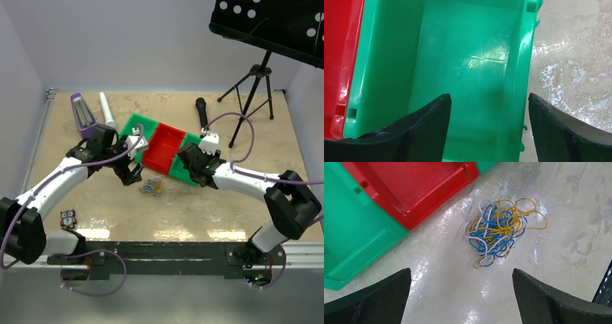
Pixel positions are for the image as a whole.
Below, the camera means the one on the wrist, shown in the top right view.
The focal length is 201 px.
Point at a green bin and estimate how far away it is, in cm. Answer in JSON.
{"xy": [471, 51], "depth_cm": 21.1}
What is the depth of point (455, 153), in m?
0.183
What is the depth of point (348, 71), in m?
0.137
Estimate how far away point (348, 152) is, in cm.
4.6
